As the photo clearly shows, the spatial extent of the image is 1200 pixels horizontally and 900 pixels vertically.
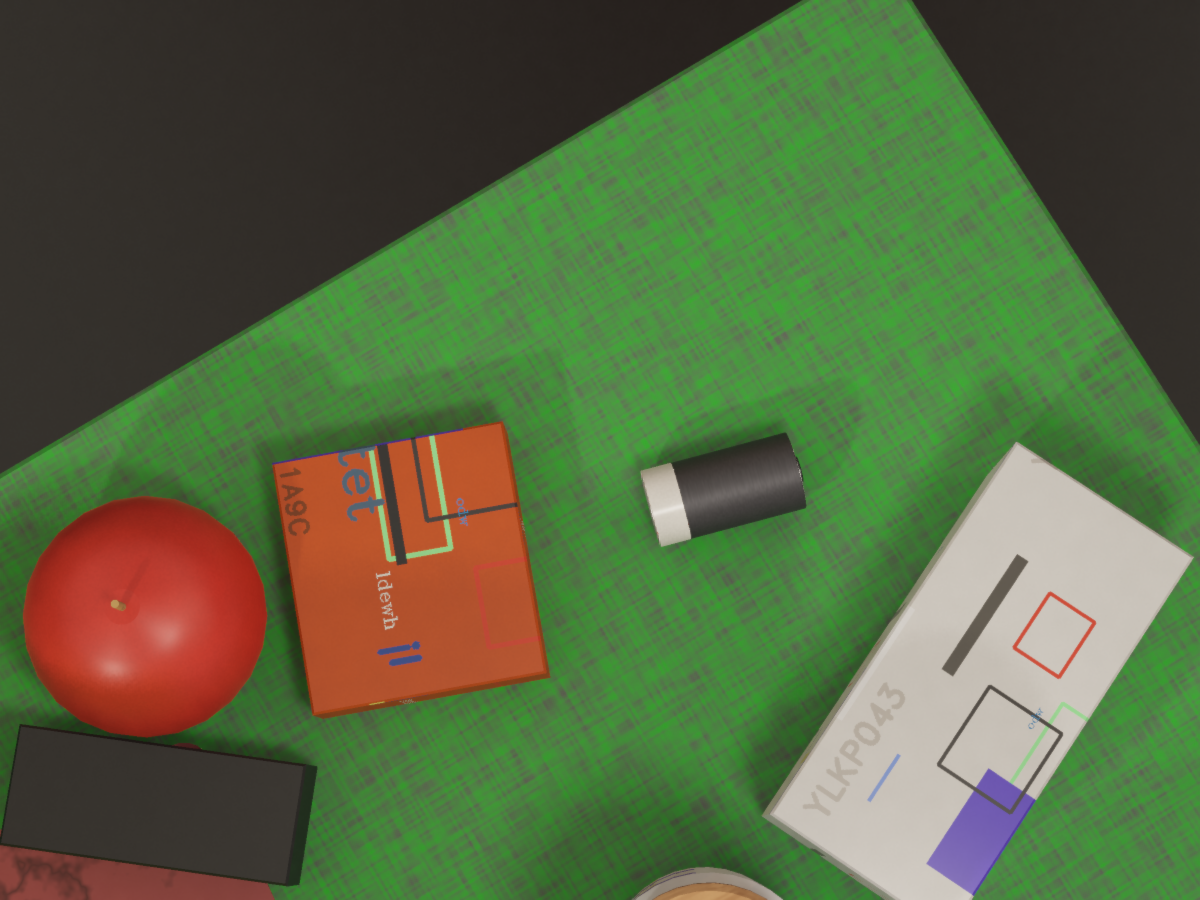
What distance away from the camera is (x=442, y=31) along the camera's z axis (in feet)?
5.772

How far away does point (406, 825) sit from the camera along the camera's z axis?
0.849 meters

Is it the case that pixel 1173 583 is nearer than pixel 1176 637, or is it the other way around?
pixel 1173 583

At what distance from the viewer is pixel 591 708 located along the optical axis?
0.853 meters

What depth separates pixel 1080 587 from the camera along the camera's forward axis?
0.776 meters

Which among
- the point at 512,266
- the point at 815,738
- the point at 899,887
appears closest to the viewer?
the point at 899,887

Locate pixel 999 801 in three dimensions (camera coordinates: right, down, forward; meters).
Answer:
(0.119, 0.105, 0.767)

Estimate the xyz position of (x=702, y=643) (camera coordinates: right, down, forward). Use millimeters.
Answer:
(34, 64, 855)

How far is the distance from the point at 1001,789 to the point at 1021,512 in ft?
0.274

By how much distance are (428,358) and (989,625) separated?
0.712 ft

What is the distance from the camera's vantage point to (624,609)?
85.7 centimetres

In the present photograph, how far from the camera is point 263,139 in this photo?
5.747ft

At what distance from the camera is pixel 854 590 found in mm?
856

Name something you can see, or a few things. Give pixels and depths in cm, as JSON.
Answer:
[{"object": "battery", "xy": [724, 489], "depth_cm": 83.6}]

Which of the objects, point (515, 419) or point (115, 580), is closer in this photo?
point (115, 580)

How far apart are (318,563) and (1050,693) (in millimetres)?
238

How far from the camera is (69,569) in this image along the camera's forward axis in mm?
798

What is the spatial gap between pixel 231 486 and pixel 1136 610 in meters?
0.302
